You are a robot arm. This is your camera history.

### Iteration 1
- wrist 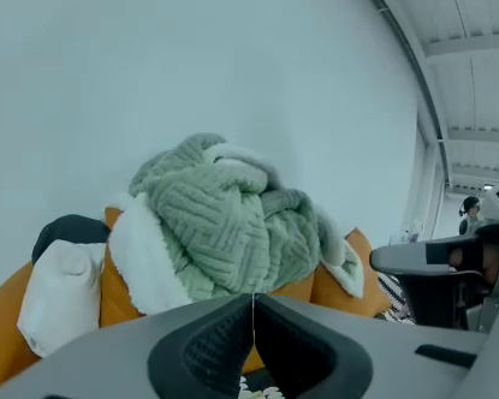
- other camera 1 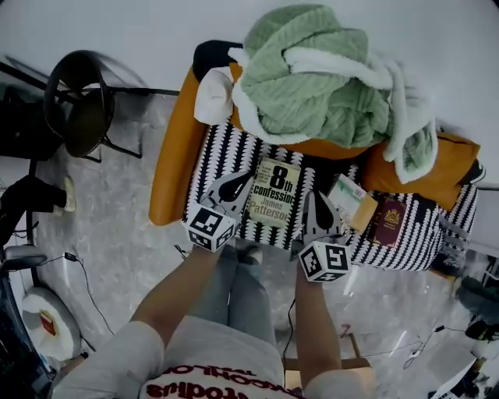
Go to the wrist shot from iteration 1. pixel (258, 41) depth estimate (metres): 0.534
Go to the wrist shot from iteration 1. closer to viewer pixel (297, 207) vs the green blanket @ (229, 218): green blanket @ (229, 218)

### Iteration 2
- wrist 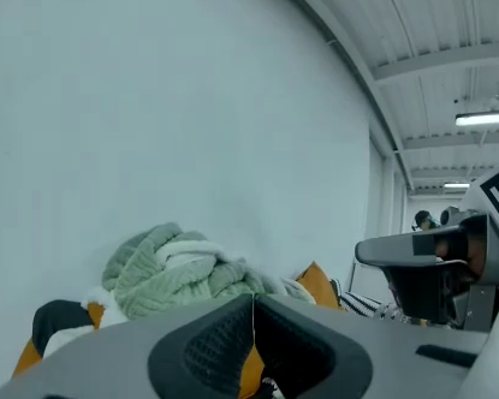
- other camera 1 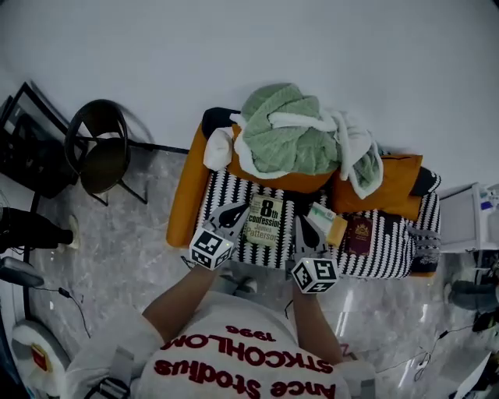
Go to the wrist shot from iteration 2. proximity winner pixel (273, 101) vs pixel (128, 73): pixel (128, 73)
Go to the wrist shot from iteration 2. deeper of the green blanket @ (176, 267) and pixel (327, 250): pixel (327, 250)
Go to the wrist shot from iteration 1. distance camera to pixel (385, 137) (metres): 1.073
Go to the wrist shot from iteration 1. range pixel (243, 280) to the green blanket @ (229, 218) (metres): 0.116
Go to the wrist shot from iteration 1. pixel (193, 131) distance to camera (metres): 0.482
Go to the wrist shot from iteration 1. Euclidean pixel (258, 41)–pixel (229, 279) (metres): 0.739
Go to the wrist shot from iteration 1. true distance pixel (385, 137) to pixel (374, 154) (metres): 0.233
